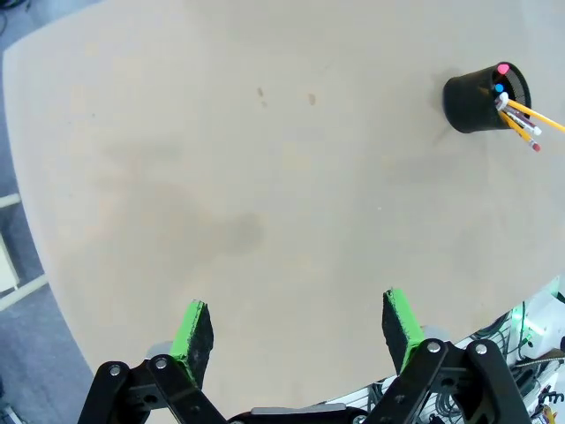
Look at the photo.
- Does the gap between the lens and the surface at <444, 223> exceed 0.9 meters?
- no
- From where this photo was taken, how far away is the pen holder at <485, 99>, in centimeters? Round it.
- Its depth is about 30 centimeters.
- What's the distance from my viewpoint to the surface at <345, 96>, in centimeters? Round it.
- Around 35 centimeters.
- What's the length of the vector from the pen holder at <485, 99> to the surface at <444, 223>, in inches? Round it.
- ~7 inches
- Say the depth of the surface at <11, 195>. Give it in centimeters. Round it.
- That's 104 centimeters.
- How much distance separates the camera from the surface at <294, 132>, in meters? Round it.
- Roughly 0.35 meters.
